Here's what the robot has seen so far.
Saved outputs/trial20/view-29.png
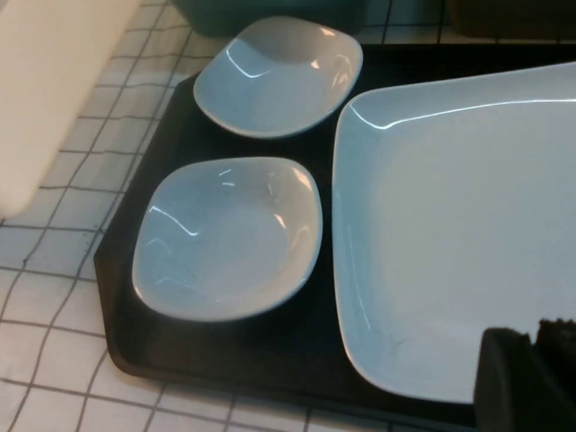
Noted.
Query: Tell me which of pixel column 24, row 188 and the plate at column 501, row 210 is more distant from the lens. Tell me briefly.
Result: Probably pixel column 24, row 188.
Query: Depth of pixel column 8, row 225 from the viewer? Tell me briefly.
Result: Maybe 47.0 centimeters.
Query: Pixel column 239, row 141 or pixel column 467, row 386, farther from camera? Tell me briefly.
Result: It would be pixel column 239, row 141.
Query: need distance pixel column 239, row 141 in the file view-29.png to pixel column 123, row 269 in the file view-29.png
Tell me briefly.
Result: It's about 14.7 centimeters.
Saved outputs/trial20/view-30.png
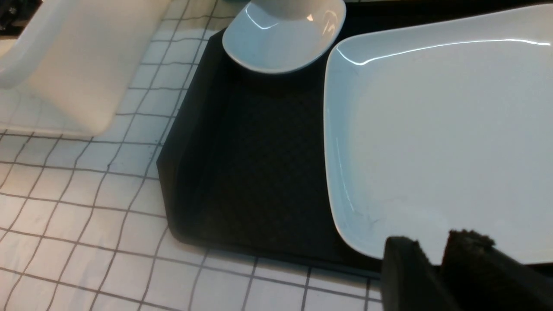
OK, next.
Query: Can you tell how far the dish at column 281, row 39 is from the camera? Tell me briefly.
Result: Around 46.9 centimeters.
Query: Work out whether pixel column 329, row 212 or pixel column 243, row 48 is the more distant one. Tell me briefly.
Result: Pixel column 243, row 48 sits farther back.
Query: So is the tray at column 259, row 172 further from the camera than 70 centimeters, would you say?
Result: no
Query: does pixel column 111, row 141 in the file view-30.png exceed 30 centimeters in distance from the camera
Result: yes
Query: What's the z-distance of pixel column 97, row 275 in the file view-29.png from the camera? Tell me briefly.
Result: Estimated at 38.7 centimeters.
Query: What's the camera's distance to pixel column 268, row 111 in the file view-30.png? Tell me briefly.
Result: About 42.7 centimeters.
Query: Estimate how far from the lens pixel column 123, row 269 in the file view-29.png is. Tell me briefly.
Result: Roughly 38.2 centimeters from the viewpoint.
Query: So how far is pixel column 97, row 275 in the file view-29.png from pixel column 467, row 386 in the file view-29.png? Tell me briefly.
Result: About 25.4 centimeters, straight-line.
